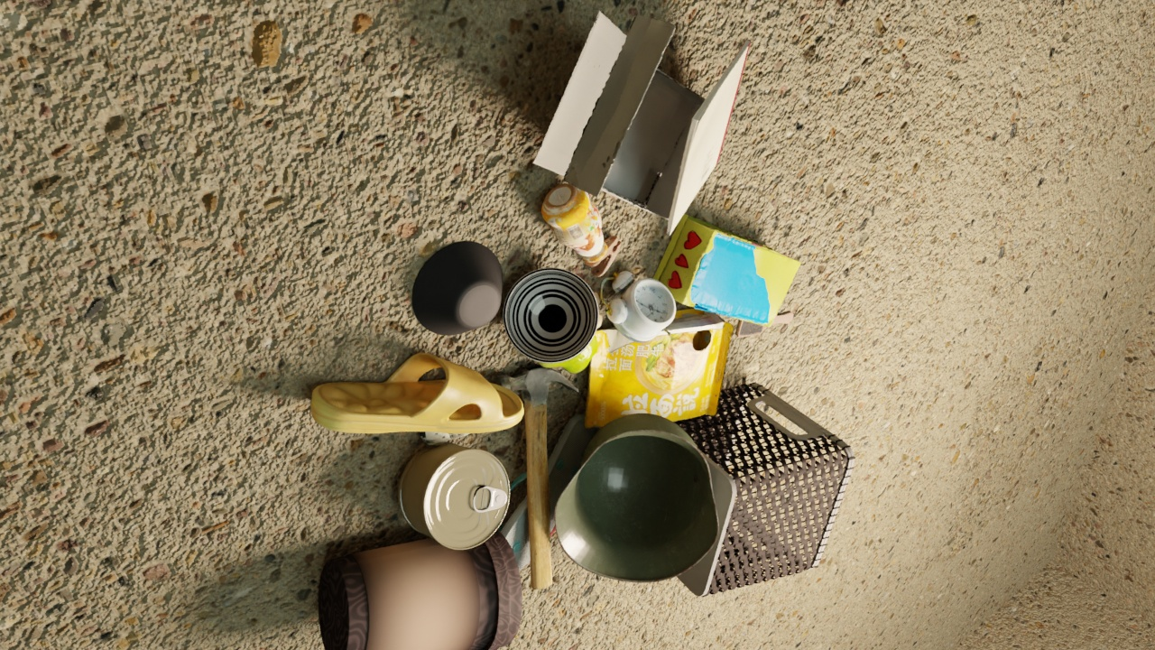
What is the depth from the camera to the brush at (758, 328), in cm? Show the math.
Edges: (735, 331), (793, 317)
Real size across the view ≈ 10.1 cm
Size in pixels = √((793 - 735)² + (331 - 317)²) = 60 px
Focal length ≈ 830 px
Depth = focal length · real size / size in pixels = 830 · 10.1 / 60 = 139.7 cm
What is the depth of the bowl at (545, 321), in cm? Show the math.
Edges: (502, 314), (600, 314)
Real size across the view ≈ 12.6 cm
Size in pixels = 600 - 502 = 98 px
Depth = focal length · real size / size in pixels = 830 · 12.6 / 98 = 106.7 cm
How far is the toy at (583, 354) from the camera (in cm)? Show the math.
Edges: (597, 303), (539, 364)
Real size across the view ≈ 11.5 cm
Size in pixels = √((597 - 539)² + (364 - 303)²) = 84 px
Depth = focal length · real size / size in pixels = 830 · 11.5 / 84 = 113.6 cm
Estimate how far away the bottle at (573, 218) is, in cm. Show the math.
Edges: (550, 188), (604, 257)
Real size across the view ≈ 11.0 cm
Size in pixels = √((604 - 550)² + (257 - 188)²) = 88 px
Depth = focal length · real size / size in pixels = 830 · 11.0 / 88 = 103.8 cm
